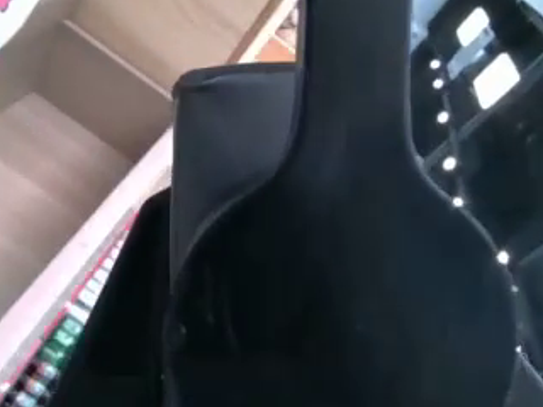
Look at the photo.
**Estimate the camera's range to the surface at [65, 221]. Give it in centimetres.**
About 79.0 centimetres from the camera.

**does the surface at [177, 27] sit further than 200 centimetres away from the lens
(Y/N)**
N

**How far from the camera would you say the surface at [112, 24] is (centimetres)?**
That's 86.0 centimetres.

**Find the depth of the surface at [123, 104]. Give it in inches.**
About 35.3 inches from the camera.

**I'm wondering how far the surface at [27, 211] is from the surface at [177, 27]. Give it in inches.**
About 14.0 inches apart.

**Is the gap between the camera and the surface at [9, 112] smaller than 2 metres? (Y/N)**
Y

